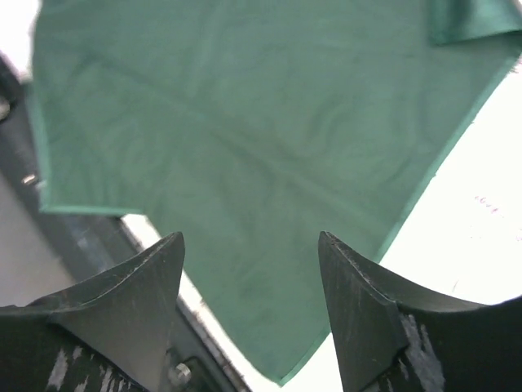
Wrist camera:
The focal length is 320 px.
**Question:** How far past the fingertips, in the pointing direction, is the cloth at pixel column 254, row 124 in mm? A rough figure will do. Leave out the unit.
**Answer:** 177

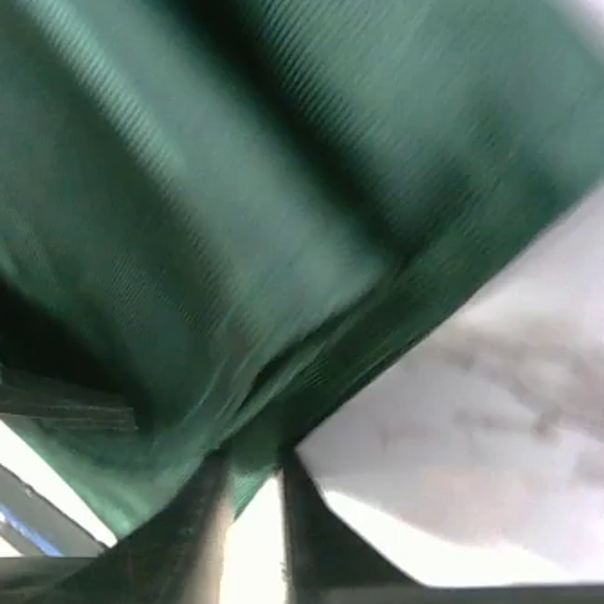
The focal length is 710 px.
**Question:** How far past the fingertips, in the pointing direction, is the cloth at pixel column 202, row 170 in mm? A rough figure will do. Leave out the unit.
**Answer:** 5

